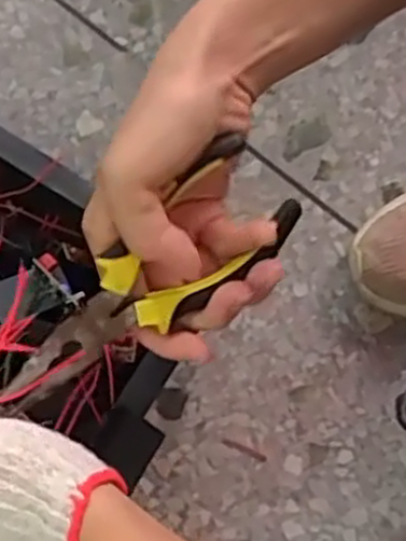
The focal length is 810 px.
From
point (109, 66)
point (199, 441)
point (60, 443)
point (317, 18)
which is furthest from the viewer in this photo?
point (109, 66)

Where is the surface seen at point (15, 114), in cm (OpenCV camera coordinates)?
(-15.7, -13.1, 67.2)

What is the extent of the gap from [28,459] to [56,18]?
18.43 inches

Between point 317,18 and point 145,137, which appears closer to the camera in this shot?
point 145,137

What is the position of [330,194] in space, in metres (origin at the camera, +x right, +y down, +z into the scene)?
(0.103, -0.062, 0.677)

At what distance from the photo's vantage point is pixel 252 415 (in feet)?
2.06

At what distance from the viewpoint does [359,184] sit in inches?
26.81

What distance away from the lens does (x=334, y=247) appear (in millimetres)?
669

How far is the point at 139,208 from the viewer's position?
0.34 meters

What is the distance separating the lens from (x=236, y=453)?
2.034ft

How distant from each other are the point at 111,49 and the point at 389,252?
0.29 meters

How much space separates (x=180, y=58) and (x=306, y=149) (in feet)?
1.13

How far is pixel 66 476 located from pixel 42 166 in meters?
0.22

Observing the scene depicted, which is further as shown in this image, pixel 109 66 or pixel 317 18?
pixel 109 66

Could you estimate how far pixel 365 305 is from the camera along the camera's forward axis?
25.92 inches

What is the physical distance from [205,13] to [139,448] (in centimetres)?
22.8

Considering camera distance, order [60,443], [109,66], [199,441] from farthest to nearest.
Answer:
1. [109,66]
2. [199,441]
3. [60,443]

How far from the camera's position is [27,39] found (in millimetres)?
683

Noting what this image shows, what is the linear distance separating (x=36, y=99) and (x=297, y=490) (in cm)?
38.1

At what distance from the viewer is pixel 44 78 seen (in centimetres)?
67.8

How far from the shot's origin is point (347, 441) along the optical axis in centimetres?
63.2

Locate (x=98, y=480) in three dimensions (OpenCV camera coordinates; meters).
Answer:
(-0.043, 0.086, 0.325)

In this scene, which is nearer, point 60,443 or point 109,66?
point 60,443
